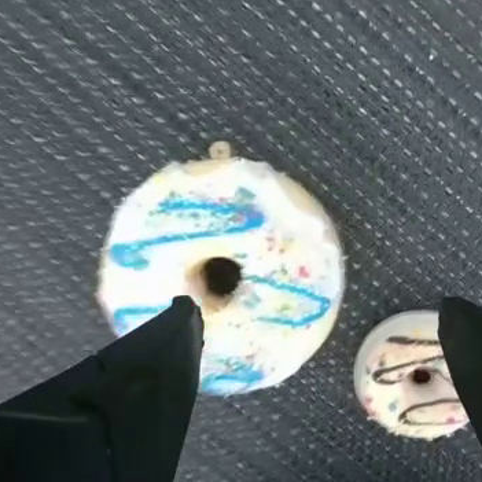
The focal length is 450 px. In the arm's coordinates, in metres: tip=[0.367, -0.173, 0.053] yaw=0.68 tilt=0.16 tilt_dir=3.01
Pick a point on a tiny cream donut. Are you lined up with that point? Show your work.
Tiny cream donut: pixel (416, 376)
Spot straight below the gripper: (325, 286)
Offset right in the image: about 0.032 m
Offset up in the image: about -0.039 m
Image right, in the arm's axes = (cos(yaw), sin(yaw)) = (cos(0.68), sin(0.68)) = (0.778, 0.629)
Image up, in the arm's axes = (-sin(yaw), cos(yaw)) = (-0.629, 0.778)
Move = offset right * image right + offset up * image up = 0.032 * (0.778, 0.629) + (-0.039) * (-0.629, 0.778) = (0.049, -0.010) m
Goal = tip + move = (0.367, -0.173) + (0.049, -0.010) = (0.416, -0.183) m
Length of the move = sqrt(0.049^2 + (-0.010)^2) = 0.050 m
Lined up (within 0.02 m)? 0.050 >= 0.02, so no
